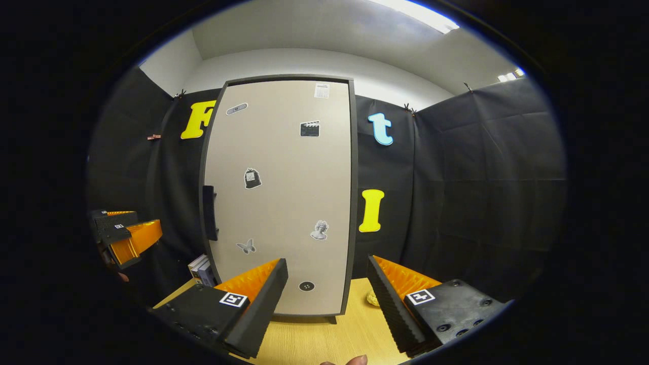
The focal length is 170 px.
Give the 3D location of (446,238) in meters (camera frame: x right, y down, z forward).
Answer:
(0.672, 0.327, 0.679)

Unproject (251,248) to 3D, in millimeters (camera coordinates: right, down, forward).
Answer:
(-186, 176, 351)

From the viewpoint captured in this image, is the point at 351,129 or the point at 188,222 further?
the point at 188,222

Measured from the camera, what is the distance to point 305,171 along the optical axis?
36.1cm

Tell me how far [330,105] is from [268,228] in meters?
0.378

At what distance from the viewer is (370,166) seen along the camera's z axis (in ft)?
3.681

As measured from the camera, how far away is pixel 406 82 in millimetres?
1371

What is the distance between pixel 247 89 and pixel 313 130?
0.826ft

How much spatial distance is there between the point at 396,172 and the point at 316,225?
2.992 ft

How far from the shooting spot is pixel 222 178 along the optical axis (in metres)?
0.343

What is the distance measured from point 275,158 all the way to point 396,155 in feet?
3.232

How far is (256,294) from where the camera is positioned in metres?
0.078

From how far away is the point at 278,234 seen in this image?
35.8cm

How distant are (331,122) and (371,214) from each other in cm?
89.7

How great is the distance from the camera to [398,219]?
1042 mm

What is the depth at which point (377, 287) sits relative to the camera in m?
0.102

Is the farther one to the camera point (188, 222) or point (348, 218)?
point (188, 222)

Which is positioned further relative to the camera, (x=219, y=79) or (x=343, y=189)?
(x=219, y=79)

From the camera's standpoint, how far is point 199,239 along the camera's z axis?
68.7 centimetres

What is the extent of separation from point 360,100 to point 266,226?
1244 millimetres

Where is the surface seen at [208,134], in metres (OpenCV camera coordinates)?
(-0.313, -0.158, 0.333)
